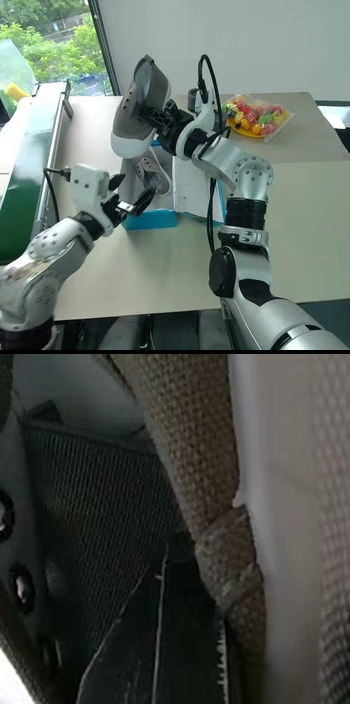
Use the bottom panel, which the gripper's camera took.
- How big is the depth gap between the point at (24,407) and the point at (271,504)?
- The point at (24,407) is farther from the camera than the point at (271,504) by 6.6 centimeters.
- What's the camera's distance to the point at (33,661)?
- The estimated depth of the point at (33,661) from the camera is 13.4 centimeters.
- How far away does the point at (175,683) sit from the point where this was shot?
- The distance between the camera and the point at (175,683) comes out to 6.2 centimeters.
- The point at (65,582) — depth?
- The depth of the point at (65,582) is 13.6 centimeters.
- How much distance separates the camera from the point at (53,586)?
- The camera is separated from the point at (53,586) by 13.7 centimeters.
- How far off is the point at (327,645) from whoever took this picture?
- The depth at the point at (327,645) is 6.8 centimeters.
